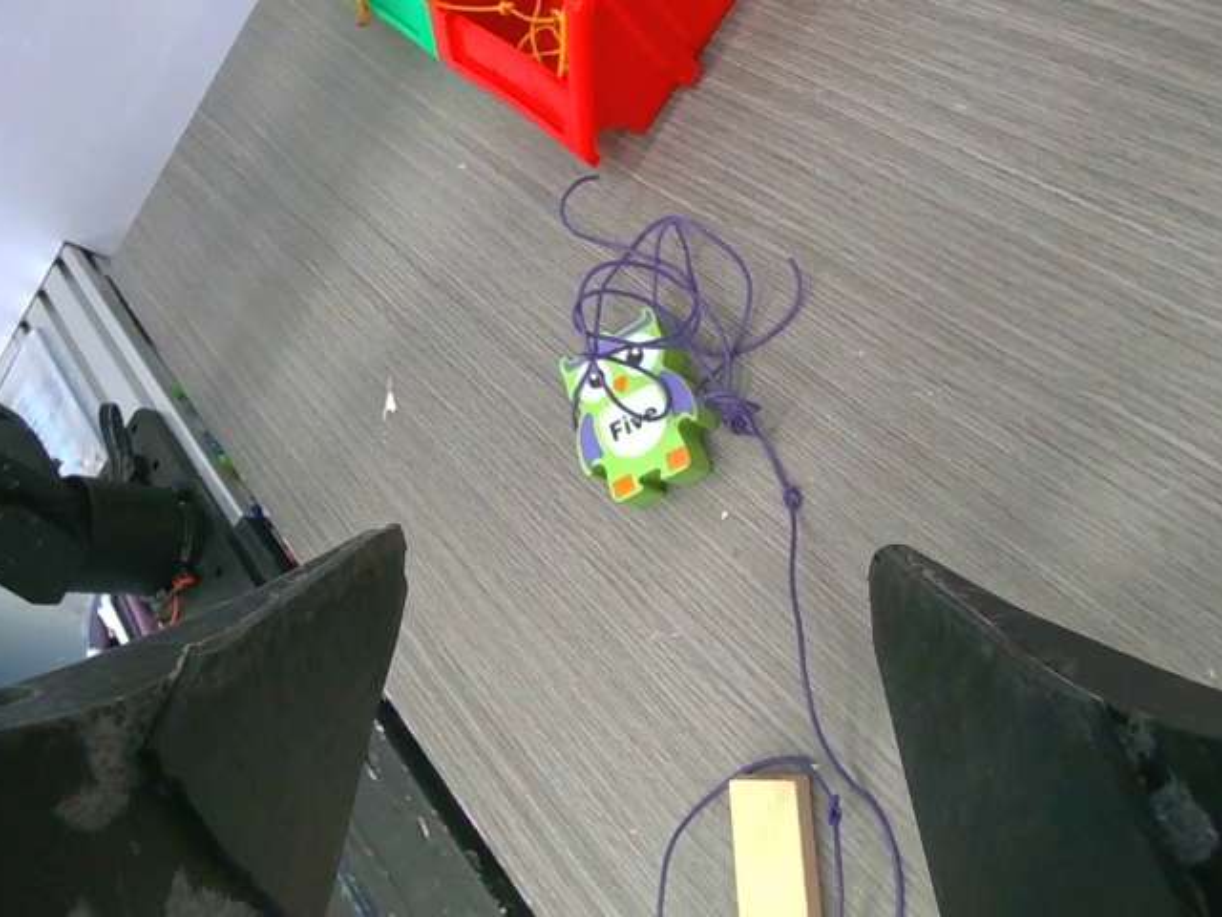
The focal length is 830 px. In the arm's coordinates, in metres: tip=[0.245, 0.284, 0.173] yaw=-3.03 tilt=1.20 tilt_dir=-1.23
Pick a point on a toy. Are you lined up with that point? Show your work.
Toy: at (642, 419)
Spot straight below the gripper: (872, 612)
Offset right in the picture: about -0.071 m
Offset up in the picture: about 0.070 m
Picture right, in the arm's axes = (cos(yaw), sin(yaw)) = (cos(-3.03), sin(-3.03)) = (-0.994, -0.111)
Picture up, in the arm's axes = (-sin(yaw), cos(yaw)) = (0.111, -0.994)
Move = offset right * picture right + offset up * picture up = -0.071 * (-0.994, -0.111) + 0.070 * (0.111, -0.994) = (0.078, -0.062) m
Goal = tip + move = (0.245, 0.284) + (0.078, -0.062) = (0.323, 0.222) m
Distance to move = sqrt(0.078^2 + (-0.062)^2) = 0.100 m
Lined up (within 0.02 m)? 0.100 >= 0.02, so no
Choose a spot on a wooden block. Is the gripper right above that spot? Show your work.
Wooden block: at (772, 803)
Spot straight below the gripper: (872, 612)
Offset right in the picture: about -0.034 m
Offset up in the picture: about -0.062 m
Picture right, in the arm's axes = (cos(yaw), sin(yaw)) = (cos(-3.03), sin(-3.03)) = (-0.994, -0.111)
Picture up, in the arm's axes = (-sin(yaw), cos(yaw)) = (0.111, -0.994)
Move = offset right * picture right + offset up * picture up = -0.034 * (-0.994, -0.111) + (-0.062) * (0.111, -0.994) = (0.027, 0.065) m
Goal = tip + move = (0.245, 0.284) + (0.027, 0.065) = (0.272, 0.349) m
Distance to move = sqrt(0.027^2 + 0.065^2) = 0.070 m
Lined up (within 0.02 m)? 0.070 >= 0.02, so no
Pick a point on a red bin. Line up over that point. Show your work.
Red bin: at (587, 62)
Spot straight below the gripper: (872, 612)
Offset right in the picture: about -0.077 m
Offset up in the picture: about 0.204 m
Picture right, in the arm's axes = (cos(yaw), sin(yaw)) = (cos(-3.03), sin(-3.03)) = (-0.994, -0.111)
Picture up, in the arm's axes = (-sin(yaw), cos(yaw)) = (0.111, -0.994)
Move = offset right * picture right + offset up * picture up = -0.077 * (-0.994, -0.111) + 0.204 * (0.111, -0.994) = (0.099, -0.194) m
Goal = tip + move = (0.245, 0.284) + (0.099, -0.194) = (0.344, 0.090) m
Distance to move = sqrt(0.099^2 + (-0.194)^2) = 0.218 m
Lined up to begin with (within 0.02 m)? 0.218 >= 0.02, so no
